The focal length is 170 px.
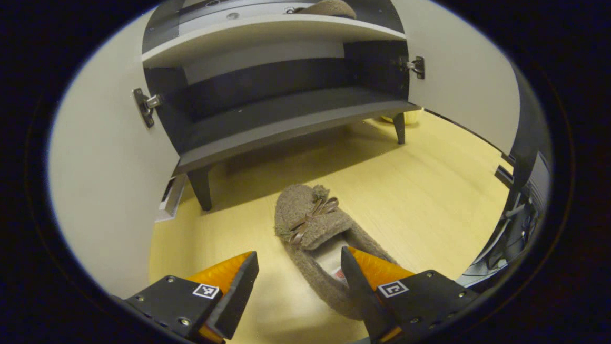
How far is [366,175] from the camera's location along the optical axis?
301 millimetres

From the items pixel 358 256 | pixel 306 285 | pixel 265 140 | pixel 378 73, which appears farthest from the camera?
pixel 378 73

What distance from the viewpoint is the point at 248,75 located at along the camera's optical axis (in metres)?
0.32

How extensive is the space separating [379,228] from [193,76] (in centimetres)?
49.7

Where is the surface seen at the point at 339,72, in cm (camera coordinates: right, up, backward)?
(10.3, 32.0, -39.6)

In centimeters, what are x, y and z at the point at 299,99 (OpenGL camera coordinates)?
(-1.0, 18.0, -33.9)

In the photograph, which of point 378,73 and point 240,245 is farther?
point 378,73

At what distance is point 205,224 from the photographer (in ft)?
0.80

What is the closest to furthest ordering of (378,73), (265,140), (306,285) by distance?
(306,285)
(265,140)
(378,73)

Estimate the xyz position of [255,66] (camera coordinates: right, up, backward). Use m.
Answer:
(-0.113, 0.280, -0.308)

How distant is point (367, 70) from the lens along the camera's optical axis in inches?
14.08

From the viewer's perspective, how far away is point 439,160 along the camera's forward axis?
1.002ft

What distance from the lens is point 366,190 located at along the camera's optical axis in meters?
0.27

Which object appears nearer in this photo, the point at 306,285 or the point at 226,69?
the point at 306,285

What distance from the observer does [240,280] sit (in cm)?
8.5

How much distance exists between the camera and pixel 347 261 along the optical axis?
0.391ft

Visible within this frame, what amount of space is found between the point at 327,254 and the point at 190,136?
0.33 m

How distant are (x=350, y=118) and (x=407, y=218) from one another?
0.20 m

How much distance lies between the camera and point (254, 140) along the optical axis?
0.732ft

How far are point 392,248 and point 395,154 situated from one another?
23.8 centimetres

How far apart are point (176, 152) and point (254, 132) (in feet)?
0.42

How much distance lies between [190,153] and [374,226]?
0.31 m

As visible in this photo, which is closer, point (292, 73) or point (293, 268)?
point (293, 268)
